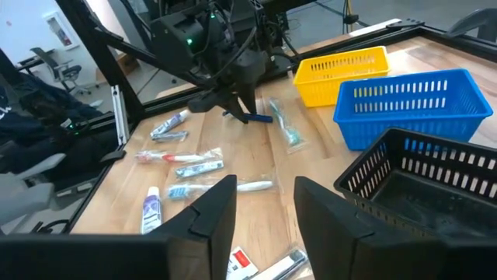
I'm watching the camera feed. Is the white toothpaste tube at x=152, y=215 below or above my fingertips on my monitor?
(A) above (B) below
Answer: B
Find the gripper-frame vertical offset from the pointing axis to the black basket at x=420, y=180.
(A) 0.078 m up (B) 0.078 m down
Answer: B
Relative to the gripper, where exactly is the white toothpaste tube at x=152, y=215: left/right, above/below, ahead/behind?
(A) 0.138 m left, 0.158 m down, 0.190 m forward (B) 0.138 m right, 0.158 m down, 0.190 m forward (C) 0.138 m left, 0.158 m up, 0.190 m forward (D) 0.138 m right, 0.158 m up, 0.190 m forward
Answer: A
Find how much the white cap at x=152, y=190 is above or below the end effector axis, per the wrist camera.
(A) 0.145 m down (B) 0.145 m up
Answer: A
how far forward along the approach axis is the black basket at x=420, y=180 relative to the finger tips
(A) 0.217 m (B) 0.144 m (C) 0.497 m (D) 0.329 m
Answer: B
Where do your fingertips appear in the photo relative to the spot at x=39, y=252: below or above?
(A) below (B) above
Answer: B
